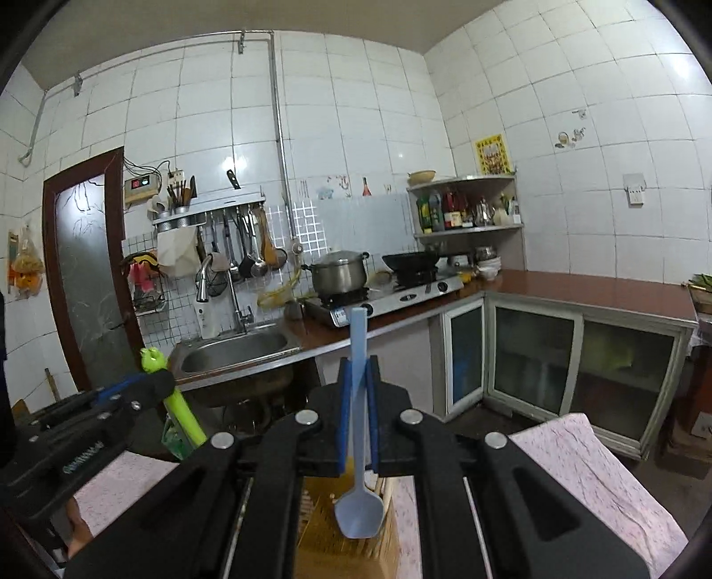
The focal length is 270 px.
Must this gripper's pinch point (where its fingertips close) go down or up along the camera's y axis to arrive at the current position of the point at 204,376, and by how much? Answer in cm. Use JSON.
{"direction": "down", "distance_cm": 24.3}

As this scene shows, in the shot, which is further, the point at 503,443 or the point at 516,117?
the point at 516,117

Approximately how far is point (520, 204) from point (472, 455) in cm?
191.7

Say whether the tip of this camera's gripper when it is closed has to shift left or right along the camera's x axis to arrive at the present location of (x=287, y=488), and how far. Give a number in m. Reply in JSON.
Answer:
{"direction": "left", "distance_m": 0.017}

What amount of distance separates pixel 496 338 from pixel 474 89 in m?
1.778

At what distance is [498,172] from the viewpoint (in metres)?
1.606

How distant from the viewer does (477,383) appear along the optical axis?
141.1 cm

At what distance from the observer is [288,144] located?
4.505 feet

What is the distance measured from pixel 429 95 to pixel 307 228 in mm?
1590

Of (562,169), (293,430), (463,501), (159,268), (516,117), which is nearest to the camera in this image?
(463,501)

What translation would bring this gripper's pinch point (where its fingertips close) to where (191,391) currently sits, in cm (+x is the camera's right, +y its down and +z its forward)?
(-64.3, 34.7, 74.9)

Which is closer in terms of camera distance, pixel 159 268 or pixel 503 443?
pixel 503 443

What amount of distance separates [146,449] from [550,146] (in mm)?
3129

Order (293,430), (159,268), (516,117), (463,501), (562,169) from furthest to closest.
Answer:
(516,117), (562,169), (159,268), (293,430), (463,501)

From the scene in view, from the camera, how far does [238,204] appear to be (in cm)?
120.8

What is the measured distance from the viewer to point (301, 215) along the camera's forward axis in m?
1.449

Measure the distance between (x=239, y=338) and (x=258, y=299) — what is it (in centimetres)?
24.0

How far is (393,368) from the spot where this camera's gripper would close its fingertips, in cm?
111.9

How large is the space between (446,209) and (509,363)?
1.023 meters

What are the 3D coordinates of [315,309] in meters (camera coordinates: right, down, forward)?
(-0.184, 0.075, 1.230)

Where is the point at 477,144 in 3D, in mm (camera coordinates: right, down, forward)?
(896, -1098, 1680)

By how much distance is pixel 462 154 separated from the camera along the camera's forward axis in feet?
6.029

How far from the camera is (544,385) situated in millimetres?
1066

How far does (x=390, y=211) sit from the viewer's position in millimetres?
1715

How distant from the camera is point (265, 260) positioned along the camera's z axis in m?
1.292

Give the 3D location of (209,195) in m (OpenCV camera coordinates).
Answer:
(-0.767, -0.509, 1.219)

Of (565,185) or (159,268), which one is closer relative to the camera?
(159,268)
